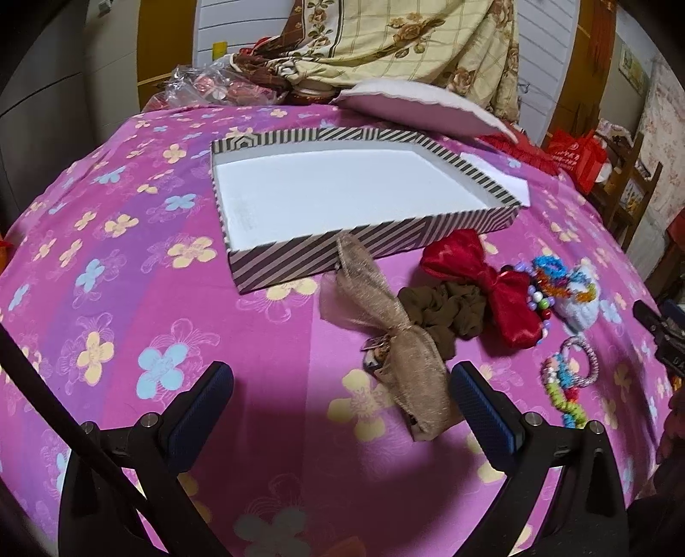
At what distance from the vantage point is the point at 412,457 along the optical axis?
0.113 meters

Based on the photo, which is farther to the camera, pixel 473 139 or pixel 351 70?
pixel 351 70

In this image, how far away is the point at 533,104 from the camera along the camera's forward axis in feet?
2.635

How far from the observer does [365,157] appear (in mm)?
340

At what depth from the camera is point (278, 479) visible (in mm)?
99

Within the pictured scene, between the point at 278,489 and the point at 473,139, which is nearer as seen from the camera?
the point at 278,489

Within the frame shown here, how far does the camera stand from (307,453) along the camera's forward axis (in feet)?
0.361

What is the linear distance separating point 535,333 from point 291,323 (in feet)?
0.534

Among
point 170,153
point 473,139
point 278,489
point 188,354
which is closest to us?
point 278,489

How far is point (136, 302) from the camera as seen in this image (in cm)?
14.8

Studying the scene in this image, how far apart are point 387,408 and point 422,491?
0.052 metres

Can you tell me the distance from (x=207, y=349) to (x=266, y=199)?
0.161 m

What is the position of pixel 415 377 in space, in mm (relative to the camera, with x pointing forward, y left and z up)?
(117, -35, -43)

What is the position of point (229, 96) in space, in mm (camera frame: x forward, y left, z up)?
(623, 362, 614)

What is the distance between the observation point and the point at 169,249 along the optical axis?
0.185m

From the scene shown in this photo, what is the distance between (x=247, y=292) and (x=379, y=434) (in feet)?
0.396

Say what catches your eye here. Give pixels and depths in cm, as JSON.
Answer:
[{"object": "red bow", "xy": [492, 282], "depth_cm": 16.6}, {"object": "empty striped box", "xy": [300, 261], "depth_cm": 16.8}, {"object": "tan gauze bow", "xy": [397, 342], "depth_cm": 12.9}, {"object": "brown scrunchie", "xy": [445, 308], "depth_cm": 15.6}]

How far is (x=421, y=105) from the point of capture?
41.9 centimetres
